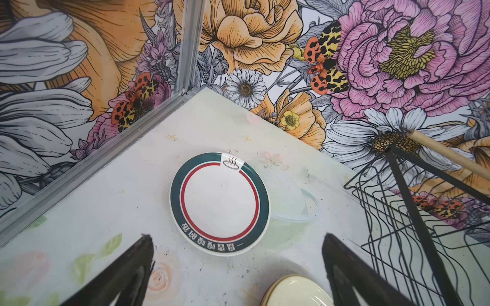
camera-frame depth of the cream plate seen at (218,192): 317mm
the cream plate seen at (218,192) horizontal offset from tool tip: 34mm to the left
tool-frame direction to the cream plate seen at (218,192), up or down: down
